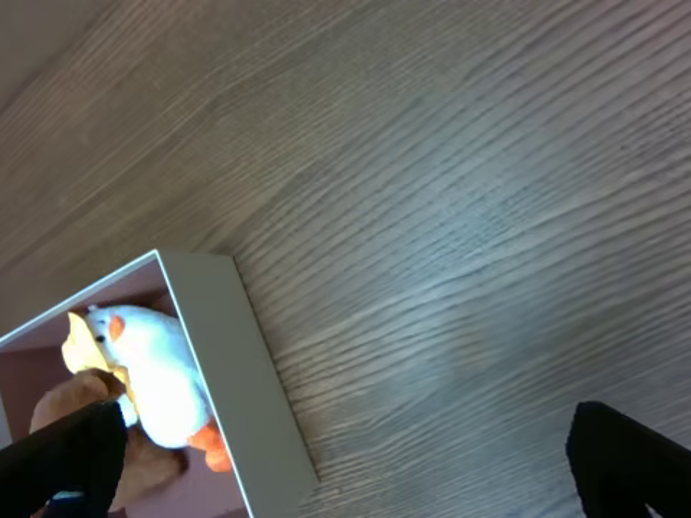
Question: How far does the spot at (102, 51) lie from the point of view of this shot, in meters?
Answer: 0.445

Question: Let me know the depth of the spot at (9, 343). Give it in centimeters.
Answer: 35.3

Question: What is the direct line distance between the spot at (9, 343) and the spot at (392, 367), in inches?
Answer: 11.5

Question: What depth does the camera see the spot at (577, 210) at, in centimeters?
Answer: 30.7

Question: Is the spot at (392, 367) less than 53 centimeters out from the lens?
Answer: yep

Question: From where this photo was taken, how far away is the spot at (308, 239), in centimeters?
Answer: 36.7

